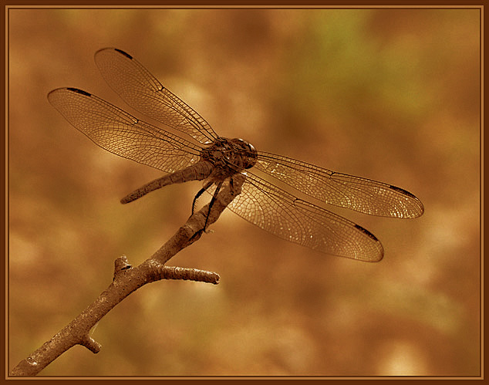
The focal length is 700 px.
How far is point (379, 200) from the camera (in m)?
0.15
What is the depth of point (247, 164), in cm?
15.3
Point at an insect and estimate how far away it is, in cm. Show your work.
Pixel: (227, 162)
Opposite edges: (51, 91), (381, 245)
Size in the image = sqrt((381 - 51)**2 + (245 - 91)**2) = 364 px
Actual size ~ 8.0 cm
Depth = focal length * actual size / size in the image = 700 * 8.0 / 364 = 15.4 cm
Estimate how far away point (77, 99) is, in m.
0.16
